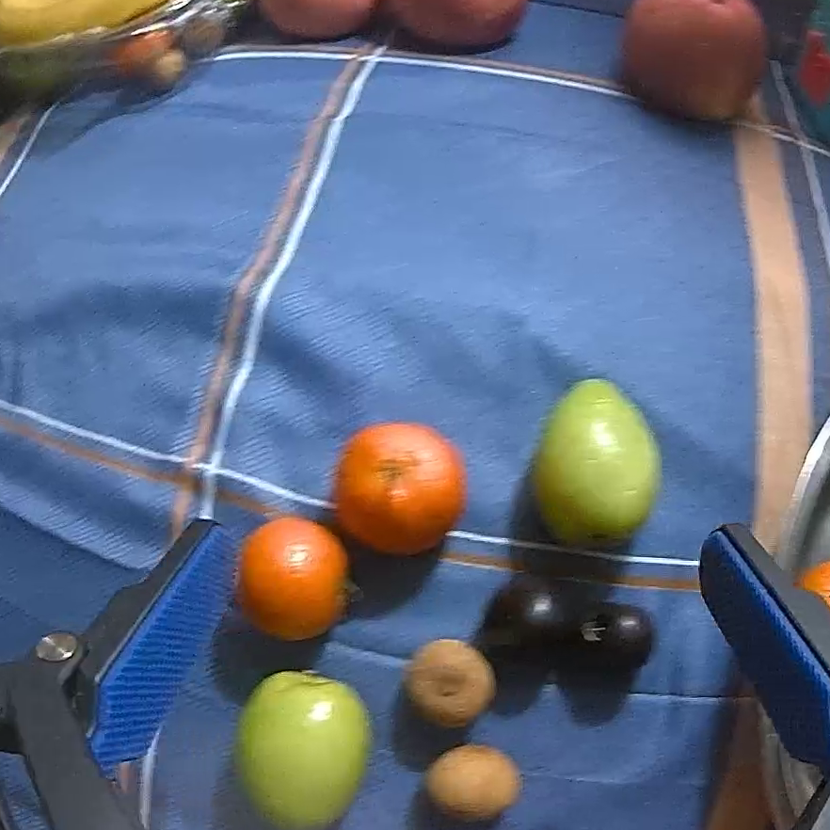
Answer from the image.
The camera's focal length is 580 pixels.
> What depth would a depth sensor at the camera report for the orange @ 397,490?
~15.5 cm
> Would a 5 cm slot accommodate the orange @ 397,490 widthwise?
yep
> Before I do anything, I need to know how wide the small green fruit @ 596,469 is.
~3.7 cm
